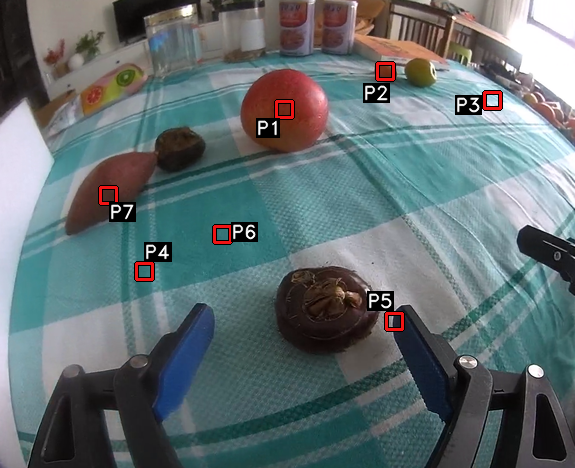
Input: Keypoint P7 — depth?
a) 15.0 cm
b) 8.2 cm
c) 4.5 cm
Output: a
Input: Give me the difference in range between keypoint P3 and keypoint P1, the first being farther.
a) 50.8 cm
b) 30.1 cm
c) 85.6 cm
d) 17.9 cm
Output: d
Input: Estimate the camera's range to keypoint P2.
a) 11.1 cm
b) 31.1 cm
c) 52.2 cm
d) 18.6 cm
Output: b
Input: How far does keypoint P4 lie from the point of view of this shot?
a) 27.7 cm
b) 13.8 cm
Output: b
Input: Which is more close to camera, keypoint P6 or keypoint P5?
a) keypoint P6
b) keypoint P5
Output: b
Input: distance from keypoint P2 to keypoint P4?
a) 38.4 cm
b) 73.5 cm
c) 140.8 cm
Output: a
